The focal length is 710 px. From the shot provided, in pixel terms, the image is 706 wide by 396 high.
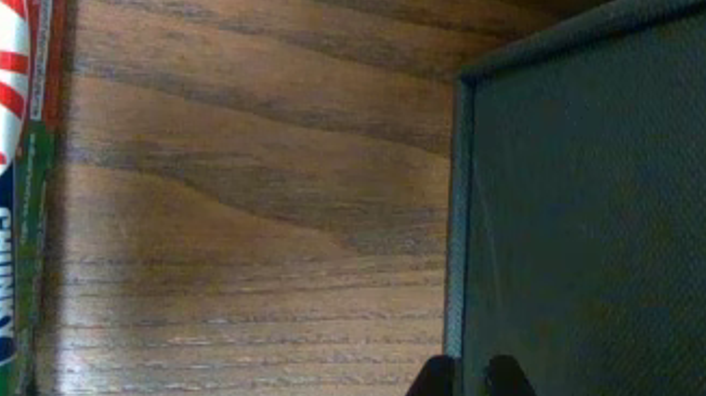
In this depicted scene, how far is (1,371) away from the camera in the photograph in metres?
0.112

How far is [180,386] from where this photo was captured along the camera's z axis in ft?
0.444

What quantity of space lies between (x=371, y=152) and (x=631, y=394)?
0.238 ft

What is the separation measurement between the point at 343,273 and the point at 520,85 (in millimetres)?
51

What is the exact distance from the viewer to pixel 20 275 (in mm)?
116

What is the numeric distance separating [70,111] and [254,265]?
4.2 centimetres

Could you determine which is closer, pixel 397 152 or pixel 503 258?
pixel 503 258

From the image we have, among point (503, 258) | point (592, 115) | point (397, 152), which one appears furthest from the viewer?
point (397, 152)

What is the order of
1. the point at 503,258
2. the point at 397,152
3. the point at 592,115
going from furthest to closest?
1. the point at 397,152
2. the point at 503,258
3. the point at 592,115

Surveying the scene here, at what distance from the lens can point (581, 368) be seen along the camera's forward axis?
0.312ft

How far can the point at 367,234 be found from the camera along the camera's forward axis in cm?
14.2

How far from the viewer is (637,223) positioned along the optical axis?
0.085 metres

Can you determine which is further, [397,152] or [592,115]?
[397,152]

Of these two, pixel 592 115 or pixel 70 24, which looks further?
pixel 70 24

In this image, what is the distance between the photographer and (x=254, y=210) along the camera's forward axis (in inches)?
5.38

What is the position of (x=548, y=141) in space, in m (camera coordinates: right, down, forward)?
(0.031, -0.009, 0.107)

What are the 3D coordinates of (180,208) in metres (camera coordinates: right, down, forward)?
(-0.030, 0.002, 0.134)

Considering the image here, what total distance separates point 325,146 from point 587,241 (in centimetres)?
6.0

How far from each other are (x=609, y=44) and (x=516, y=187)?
0.033 metres

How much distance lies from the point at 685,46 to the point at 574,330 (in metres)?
0.042

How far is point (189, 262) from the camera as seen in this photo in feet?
0.441

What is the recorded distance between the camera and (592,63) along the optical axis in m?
0.096

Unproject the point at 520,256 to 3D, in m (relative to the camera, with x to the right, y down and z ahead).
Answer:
(0.028, 0.010, 0.114)
